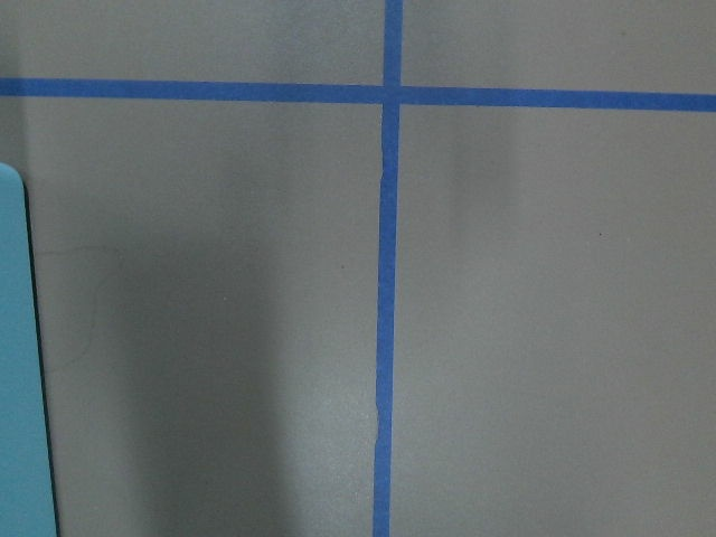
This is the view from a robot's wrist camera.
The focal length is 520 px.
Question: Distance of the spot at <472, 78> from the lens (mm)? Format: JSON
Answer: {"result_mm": 297}

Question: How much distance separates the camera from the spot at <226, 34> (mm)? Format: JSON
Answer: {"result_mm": 290}

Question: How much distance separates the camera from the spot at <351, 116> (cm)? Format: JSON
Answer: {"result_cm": 29.6}

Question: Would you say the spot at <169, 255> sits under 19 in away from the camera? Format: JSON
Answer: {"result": true}

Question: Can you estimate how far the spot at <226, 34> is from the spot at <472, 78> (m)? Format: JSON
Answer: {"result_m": 0.142}

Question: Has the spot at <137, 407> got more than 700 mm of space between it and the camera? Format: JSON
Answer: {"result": false}

